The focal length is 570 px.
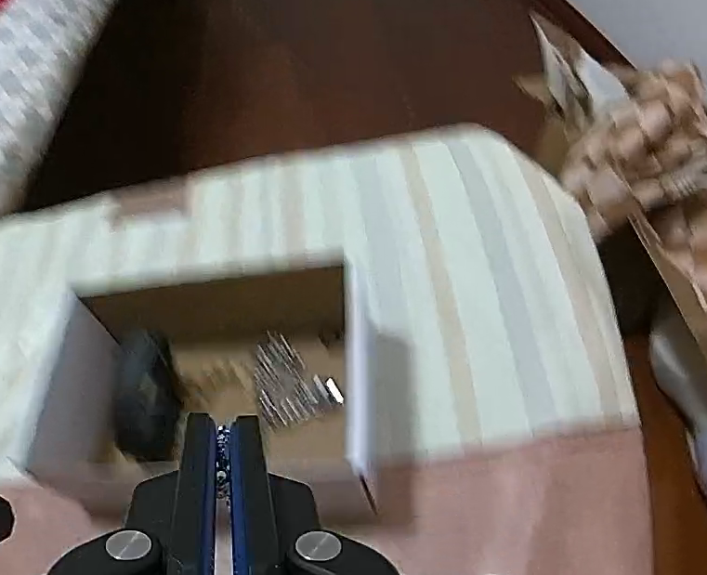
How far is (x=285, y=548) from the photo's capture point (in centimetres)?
8.1

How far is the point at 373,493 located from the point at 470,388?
0.284 feet

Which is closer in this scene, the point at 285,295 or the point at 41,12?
the point at 285,295

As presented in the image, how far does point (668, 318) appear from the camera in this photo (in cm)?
68.3

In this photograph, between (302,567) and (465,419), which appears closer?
(302,567)

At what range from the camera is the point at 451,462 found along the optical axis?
11.86 inches

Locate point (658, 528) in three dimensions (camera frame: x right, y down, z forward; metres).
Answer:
(0.428, 0.312, 0.645)

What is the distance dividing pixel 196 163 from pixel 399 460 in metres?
1.09

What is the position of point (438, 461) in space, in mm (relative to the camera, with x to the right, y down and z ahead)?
(50, 94, 303)

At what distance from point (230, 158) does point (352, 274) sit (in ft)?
3.37

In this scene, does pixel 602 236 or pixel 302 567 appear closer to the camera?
pixel 302 567

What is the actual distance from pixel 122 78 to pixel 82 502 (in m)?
1.62

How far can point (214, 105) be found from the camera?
4.570 feet

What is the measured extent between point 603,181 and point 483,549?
0.50 meters

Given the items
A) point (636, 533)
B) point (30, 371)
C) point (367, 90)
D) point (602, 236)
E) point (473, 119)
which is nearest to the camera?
point (636, 533)

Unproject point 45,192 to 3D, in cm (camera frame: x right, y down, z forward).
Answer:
(-77.4, -24.7, 129.4)

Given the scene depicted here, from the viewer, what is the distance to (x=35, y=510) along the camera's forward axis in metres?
0.31

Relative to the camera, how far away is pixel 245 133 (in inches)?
50.88

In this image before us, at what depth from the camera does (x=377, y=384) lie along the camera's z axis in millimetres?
337

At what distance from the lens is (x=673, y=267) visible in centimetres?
59.8

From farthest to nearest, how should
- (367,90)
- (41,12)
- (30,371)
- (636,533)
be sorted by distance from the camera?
1. (367,90)
2. (41,12)
3. (30,371)
4. (636,533)

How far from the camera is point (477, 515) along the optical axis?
28.1 centimetres

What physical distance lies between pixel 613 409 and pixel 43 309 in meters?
0.42
